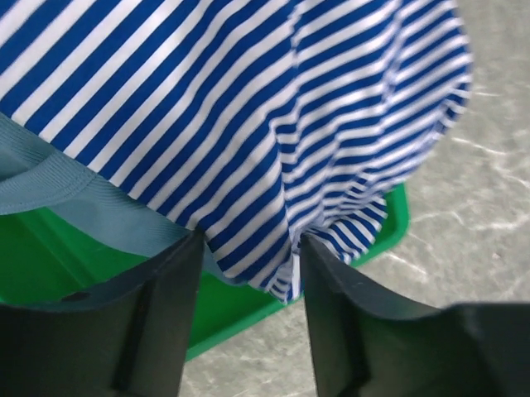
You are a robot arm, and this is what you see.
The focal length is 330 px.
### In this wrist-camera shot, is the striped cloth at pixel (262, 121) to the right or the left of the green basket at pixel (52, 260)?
Right.

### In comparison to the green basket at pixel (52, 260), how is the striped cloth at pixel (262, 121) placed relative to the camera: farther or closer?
Closer.

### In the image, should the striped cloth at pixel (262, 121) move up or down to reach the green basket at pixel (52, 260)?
Down.

